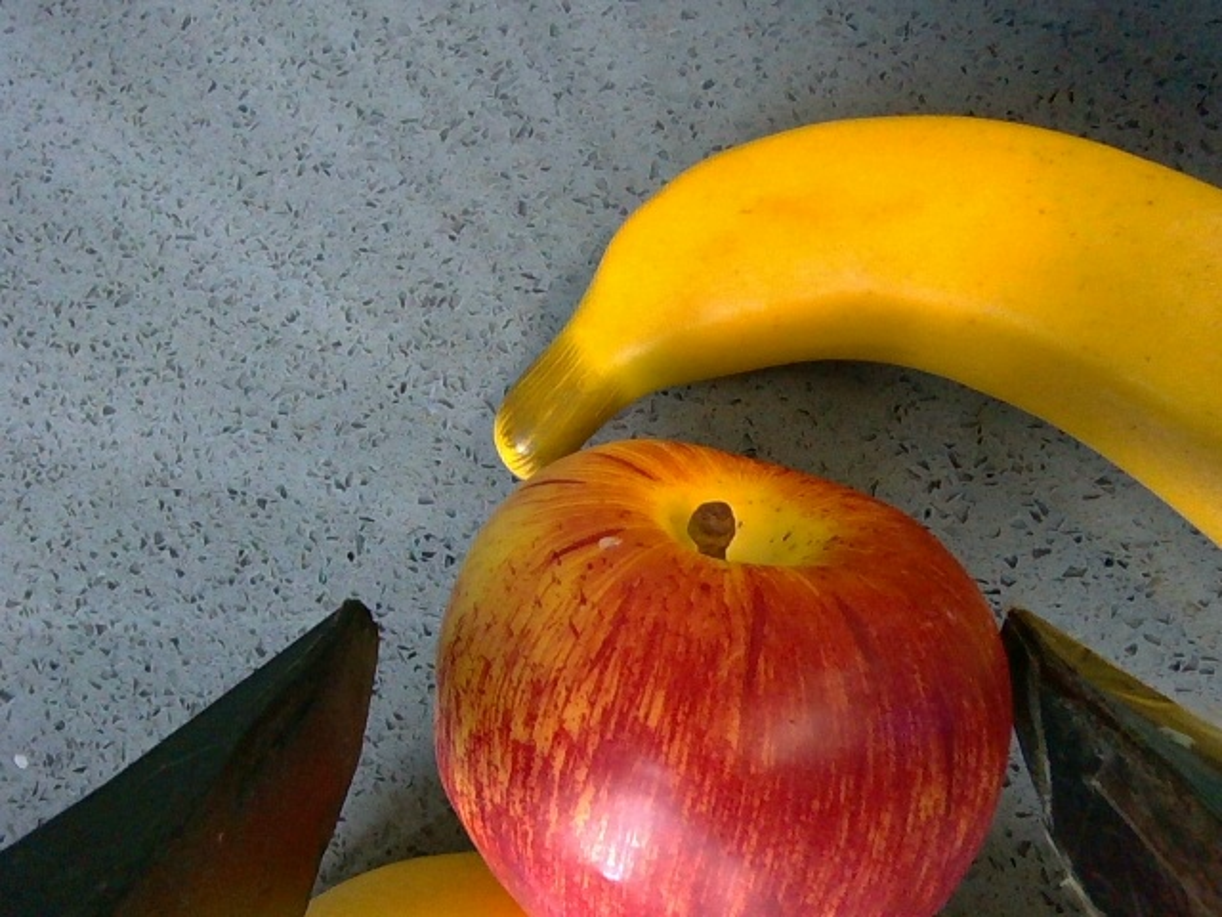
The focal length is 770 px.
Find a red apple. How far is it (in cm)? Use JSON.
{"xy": [766, 730], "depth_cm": 7.3}
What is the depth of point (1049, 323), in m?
0.116
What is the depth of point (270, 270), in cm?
18.8
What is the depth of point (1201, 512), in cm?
11.9
